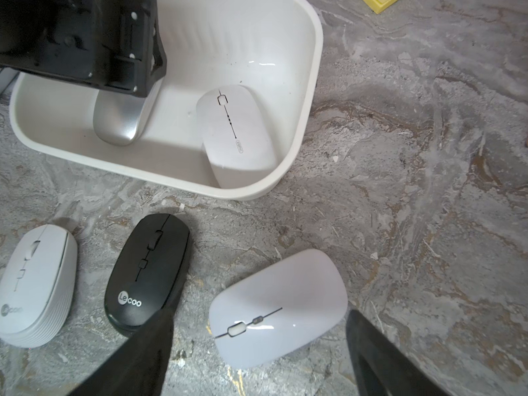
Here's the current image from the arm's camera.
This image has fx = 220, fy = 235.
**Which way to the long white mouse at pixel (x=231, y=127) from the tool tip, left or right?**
left

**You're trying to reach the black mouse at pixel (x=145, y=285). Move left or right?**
left

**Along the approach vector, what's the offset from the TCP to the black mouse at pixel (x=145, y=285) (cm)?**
6.4 centimetres

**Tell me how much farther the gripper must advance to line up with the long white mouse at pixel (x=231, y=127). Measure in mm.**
139 millimetres

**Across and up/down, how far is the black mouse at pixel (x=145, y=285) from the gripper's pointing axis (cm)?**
left by 9.2 centimetres, then down by 5.1 centimetres

